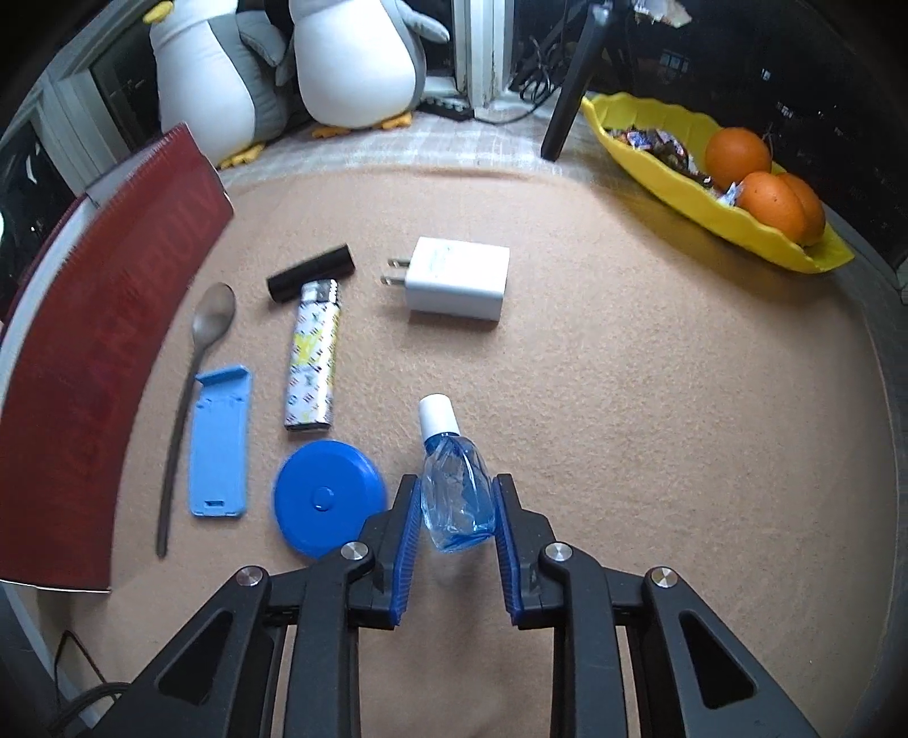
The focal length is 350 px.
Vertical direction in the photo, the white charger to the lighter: down.
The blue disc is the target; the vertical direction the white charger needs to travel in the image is down.
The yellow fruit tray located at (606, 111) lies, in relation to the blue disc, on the right side of it in the image.
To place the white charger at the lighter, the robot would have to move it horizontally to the left in the image.
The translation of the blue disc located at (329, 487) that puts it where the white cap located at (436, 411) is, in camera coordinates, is 4.4 cm to the right, 3.1 cm up and 0.1 cm back.
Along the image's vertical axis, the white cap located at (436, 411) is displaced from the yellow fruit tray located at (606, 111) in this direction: down.
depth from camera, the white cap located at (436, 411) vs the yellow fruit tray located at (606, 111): closer
